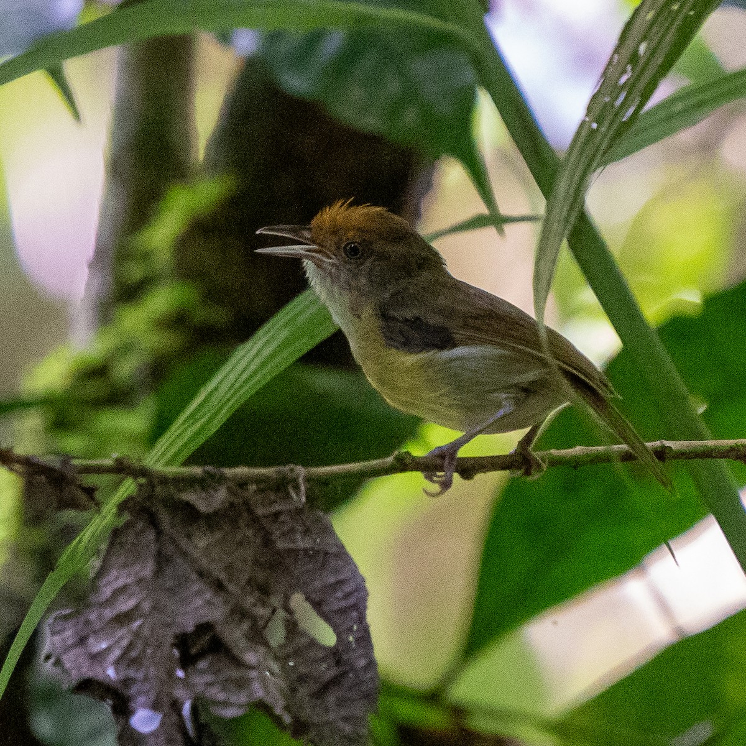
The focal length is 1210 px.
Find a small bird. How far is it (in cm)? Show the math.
Pixel: (441, 335)
Opposite edges: (265, 227), (668, 484)
Apparent span = √((668 - 265)² + (484 - 227)²) = 478 px
True span ≈ 12.8 cm
Depth = focal length · true span / apparent span = 1210 · 12.8 / 478 = 32.4 cm
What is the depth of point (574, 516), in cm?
37.4
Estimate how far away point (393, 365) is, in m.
0.326
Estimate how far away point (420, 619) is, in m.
0.412
